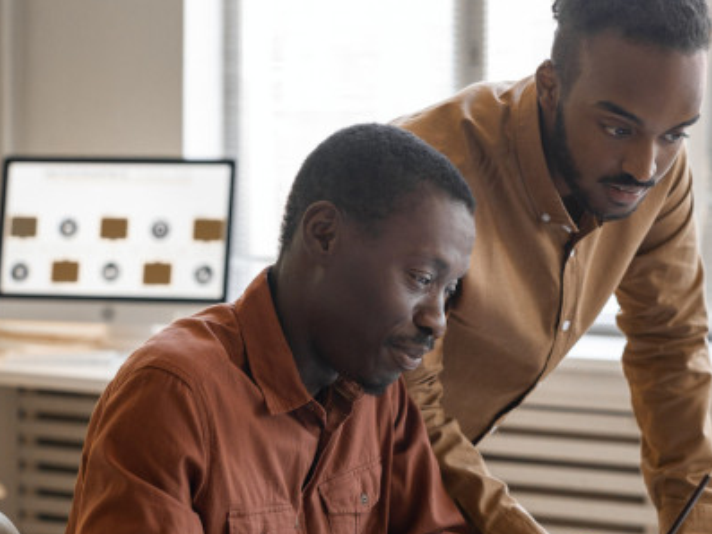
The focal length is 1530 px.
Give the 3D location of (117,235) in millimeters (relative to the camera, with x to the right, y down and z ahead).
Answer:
(-628, -83, 4009)

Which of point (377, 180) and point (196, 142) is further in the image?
point (196, 142)

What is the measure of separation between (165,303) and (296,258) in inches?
101

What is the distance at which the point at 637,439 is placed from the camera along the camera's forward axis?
3796 millimetres

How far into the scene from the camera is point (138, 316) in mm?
3967

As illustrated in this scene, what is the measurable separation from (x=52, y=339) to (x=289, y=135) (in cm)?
94

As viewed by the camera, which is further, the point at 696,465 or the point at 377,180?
the point at 696,465

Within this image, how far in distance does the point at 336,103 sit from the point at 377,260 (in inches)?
124

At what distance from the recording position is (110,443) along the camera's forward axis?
1.30 metres

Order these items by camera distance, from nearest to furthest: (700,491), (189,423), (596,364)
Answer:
(189,423), (700,491), (596,364)

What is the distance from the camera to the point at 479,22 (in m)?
4.29

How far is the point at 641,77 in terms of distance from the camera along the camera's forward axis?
1565 mm

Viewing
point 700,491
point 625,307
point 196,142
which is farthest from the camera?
point 196,142

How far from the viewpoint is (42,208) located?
160 inches

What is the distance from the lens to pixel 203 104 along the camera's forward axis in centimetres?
452

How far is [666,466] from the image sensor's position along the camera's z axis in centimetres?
194

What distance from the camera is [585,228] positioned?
180 centimetres

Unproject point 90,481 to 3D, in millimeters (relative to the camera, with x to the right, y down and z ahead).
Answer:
(-228, 184, 1301)

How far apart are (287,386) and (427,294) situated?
160mm

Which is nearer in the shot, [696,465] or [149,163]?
[696,465]

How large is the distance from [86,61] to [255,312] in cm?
322

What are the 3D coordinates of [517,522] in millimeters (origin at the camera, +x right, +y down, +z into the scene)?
(168, 267, 1602)

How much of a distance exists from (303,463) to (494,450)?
8.27 ft
